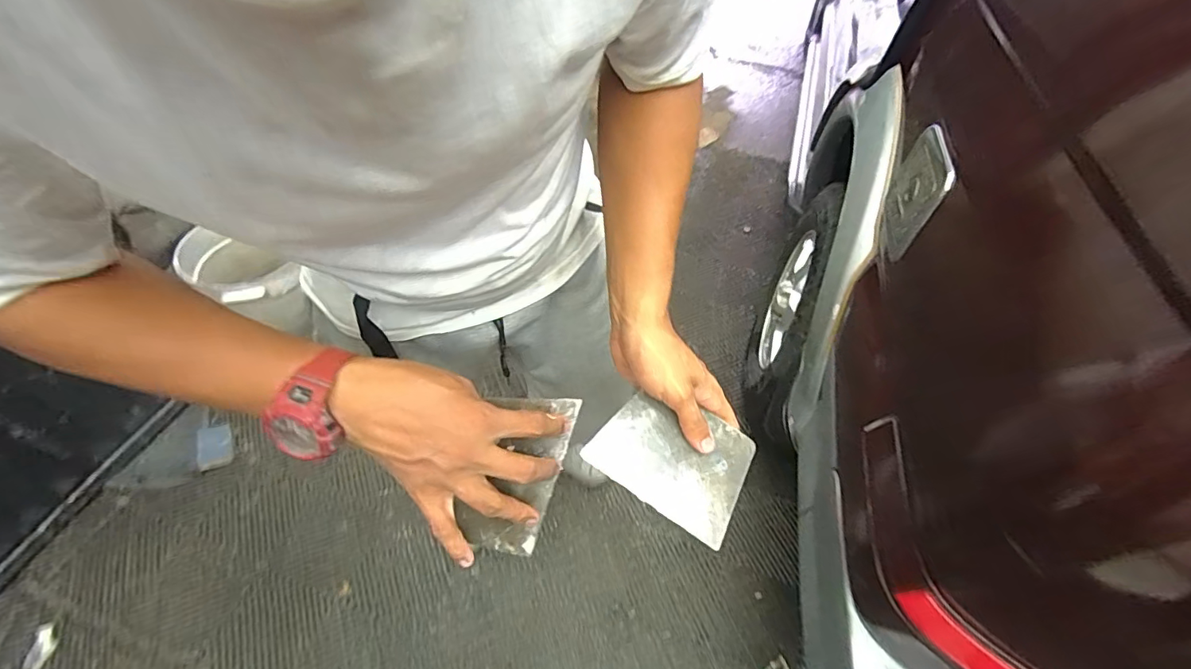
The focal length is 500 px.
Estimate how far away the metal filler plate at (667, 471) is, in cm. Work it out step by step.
Opposite edges: (584, 446), (723, 541)
Real span: about 15.3 cm
Span in the image = sqrt((723 - 584)^2 + (541 - 446)^2) = 168 px
Depth = focal length * real span / span in the image = 500 * 15.3 / 168 = 45.5 cm
